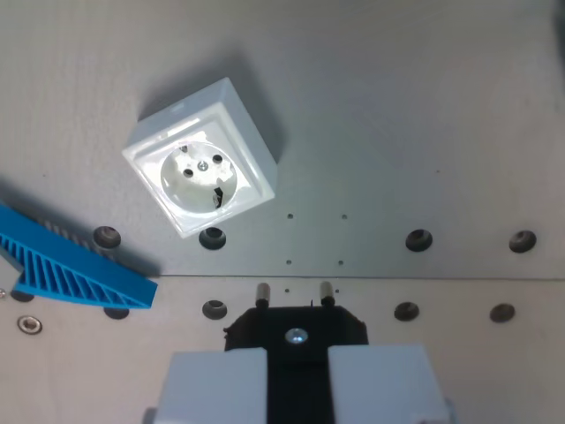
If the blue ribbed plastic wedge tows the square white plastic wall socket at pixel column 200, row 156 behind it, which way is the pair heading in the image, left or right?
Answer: Left
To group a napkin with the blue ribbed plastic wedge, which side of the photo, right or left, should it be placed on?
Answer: Left
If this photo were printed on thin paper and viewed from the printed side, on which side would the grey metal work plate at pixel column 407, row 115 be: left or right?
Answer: Right
